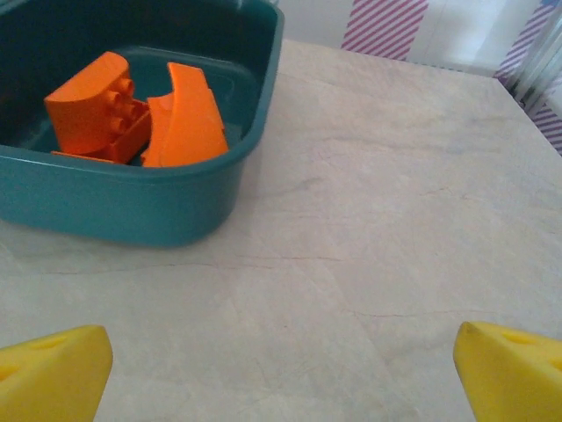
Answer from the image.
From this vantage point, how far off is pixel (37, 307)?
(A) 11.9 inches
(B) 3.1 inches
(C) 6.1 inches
C

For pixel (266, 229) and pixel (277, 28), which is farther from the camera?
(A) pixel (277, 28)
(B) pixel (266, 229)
A

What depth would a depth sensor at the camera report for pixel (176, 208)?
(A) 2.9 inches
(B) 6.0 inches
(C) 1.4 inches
B

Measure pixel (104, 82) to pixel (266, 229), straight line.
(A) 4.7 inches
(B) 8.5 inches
A

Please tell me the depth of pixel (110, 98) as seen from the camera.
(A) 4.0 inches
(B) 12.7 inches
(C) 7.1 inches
C

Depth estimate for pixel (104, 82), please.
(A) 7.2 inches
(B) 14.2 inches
A

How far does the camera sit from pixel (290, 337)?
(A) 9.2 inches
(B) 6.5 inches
B

